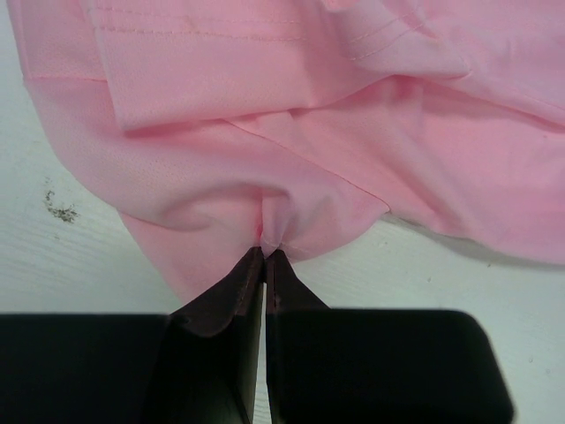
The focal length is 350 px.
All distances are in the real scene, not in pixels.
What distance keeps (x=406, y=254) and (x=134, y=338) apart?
0.185 m

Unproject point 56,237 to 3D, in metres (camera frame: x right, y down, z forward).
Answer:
(-0.106, 0.009, 0.164)

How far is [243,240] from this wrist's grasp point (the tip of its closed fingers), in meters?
0.019

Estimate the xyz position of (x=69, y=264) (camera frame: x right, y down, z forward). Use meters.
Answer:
(-0.102, 0.023, 0.167)

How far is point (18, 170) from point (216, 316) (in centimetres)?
13.9

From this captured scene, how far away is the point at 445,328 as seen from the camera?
0.034 meters

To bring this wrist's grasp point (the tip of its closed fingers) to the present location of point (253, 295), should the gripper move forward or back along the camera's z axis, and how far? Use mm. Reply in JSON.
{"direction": "back", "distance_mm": 57}

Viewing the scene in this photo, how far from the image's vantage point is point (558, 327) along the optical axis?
224 millimetres

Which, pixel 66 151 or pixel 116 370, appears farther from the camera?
pixel 66 151

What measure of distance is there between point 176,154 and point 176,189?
15 millimetres

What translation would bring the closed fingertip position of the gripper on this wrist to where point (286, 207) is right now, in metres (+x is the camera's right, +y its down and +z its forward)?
(0.009, -0.022, 0.007)

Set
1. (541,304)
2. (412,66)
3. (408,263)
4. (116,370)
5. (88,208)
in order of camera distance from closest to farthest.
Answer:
(116,370) → (412,66) → (88,208) → (408,263) → (541,304)

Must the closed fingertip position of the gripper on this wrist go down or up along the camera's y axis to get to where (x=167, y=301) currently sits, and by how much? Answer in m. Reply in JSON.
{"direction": "down", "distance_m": 0.026}

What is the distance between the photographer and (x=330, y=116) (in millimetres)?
167

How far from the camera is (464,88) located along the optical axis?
16.1 centimetres

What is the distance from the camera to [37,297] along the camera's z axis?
0.547 ft

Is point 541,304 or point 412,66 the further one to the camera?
point 541,304

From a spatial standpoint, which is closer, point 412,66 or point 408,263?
point 412,66

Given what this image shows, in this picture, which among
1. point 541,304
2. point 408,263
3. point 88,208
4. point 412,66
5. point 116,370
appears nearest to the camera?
point 116,370

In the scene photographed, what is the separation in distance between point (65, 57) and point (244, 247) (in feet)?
0.360

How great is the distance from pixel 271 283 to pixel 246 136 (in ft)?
0.269

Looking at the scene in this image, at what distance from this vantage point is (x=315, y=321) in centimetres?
3.4

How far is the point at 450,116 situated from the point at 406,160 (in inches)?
1.65

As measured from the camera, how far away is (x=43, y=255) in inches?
6.45

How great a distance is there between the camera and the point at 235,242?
0.163 m

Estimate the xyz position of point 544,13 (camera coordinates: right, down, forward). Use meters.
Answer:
(0.137, -0.105, 0.177)

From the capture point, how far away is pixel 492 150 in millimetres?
190
